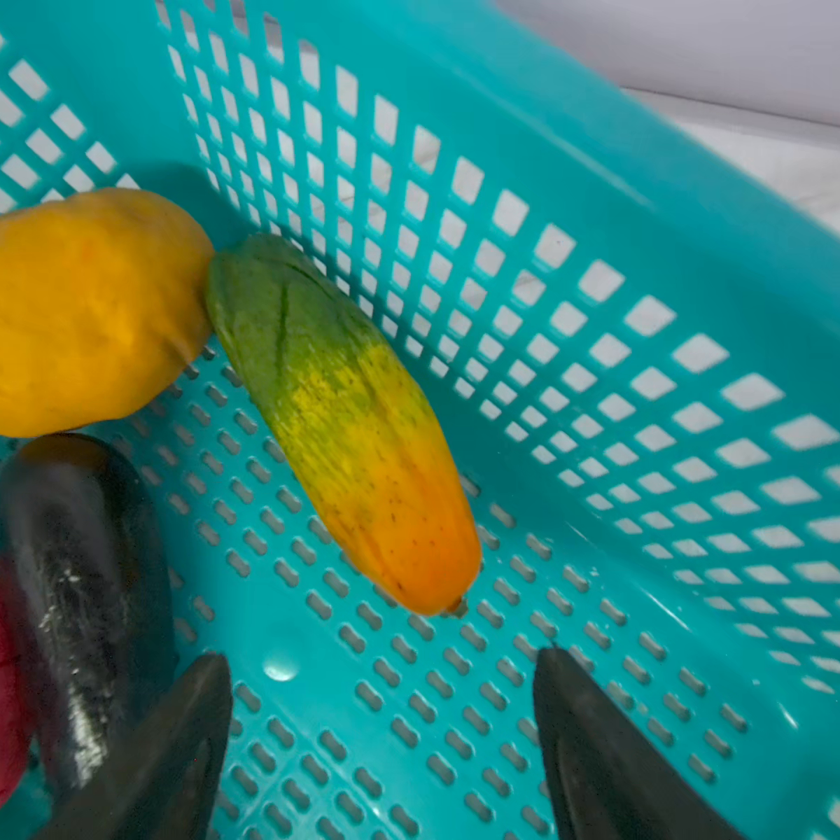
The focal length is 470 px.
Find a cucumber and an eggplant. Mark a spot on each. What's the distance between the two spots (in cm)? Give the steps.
Cucumber: at (351, 429), depth: about 12.6 cm
Eggplant: at (84, 568), depth: about 13.0 cm
Gap in the image plane: about 8.2 cm
Depth gap = 13.0 - 12.6 = 0.4 cm
Total distance = sqrt(gap in the image plane^2 + depth gap^2) = sqrt(8.2^2 + 0.4^2) = 8.2 cm
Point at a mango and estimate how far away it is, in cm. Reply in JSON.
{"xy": [61, 312], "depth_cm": 12.5}
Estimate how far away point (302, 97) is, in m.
0.11
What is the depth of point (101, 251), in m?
0.13
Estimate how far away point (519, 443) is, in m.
0.15
